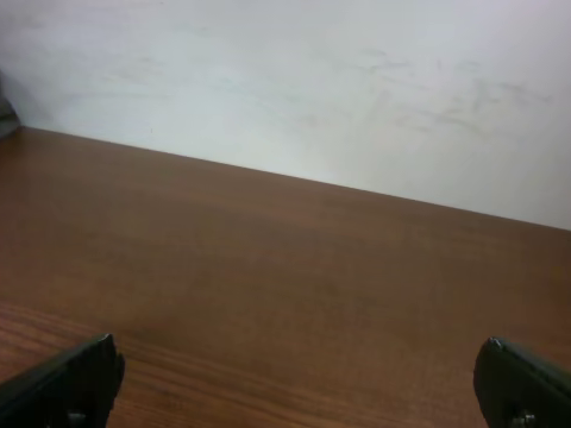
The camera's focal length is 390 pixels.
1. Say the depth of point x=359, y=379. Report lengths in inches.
Approximately 11.8 in.
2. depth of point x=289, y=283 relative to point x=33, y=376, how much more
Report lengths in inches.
About 12.8 in further away.
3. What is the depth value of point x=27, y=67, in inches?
Maybe 25.6 in.
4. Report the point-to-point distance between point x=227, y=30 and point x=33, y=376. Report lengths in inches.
Straight line: 22.4 in.
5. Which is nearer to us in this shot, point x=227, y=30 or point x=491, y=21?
Point x=491, y=21 is closer to the camera.
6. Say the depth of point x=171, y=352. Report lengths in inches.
Looks like 12.0 in.
